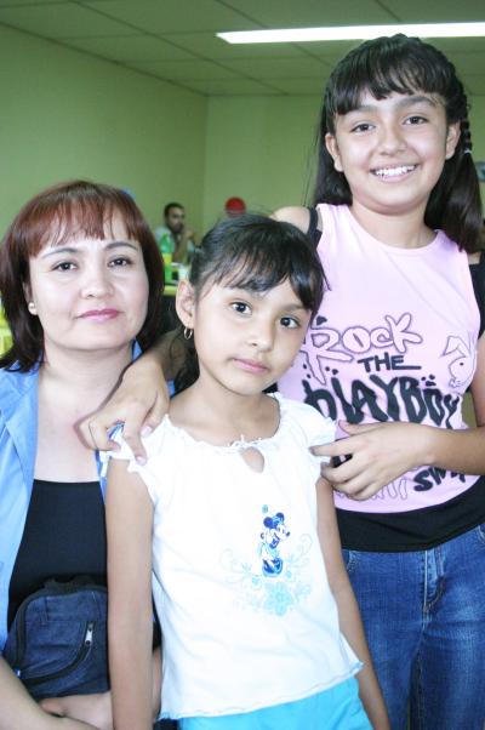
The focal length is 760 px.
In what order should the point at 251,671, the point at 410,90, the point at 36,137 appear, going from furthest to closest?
1. the point at 36,137
2. the point at 410,90
3. the point at 251,671

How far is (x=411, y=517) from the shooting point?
127cm

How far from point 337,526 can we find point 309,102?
9209mm

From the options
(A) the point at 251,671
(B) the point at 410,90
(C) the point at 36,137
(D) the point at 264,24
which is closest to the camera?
(A) the point at 251,671

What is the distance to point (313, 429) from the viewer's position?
1.24 metres

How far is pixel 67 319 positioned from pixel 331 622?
2.05 feet

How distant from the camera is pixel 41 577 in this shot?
1194 mm

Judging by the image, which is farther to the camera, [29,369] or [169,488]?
[29,369]

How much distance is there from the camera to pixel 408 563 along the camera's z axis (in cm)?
127

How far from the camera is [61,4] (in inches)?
224

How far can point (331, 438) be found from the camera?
48.8 inches

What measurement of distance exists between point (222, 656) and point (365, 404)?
0.46 metres

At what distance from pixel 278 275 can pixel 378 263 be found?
0.80 ft

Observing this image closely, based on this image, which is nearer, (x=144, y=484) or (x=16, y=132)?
(x=144, y=484)

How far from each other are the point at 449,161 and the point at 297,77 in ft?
24.7

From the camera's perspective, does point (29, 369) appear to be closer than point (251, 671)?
No

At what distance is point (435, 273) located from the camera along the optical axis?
1.32m

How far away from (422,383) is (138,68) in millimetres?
7973

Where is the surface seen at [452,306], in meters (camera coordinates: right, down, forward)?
(0.36, -0.10, 1.29)

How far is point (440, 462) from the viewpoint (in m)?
1.22

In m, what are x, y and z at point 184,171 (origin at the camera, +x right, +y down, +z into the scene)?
(-0.75, -2.51, 9.91)

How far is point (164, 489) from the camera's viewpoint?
1.09 m

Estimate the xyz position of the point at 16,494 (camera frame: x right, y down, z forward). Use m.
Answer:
(-0.35, 0.20, 1.19)
